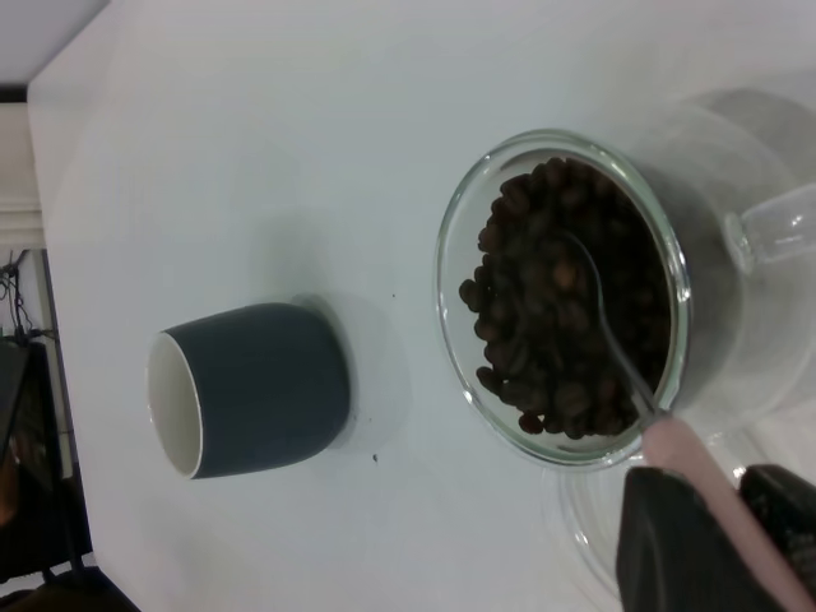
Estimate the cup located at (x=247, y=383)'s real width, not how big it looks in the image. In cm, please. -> 11.3
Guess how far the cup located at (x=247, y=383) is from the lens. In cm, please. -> 39.1
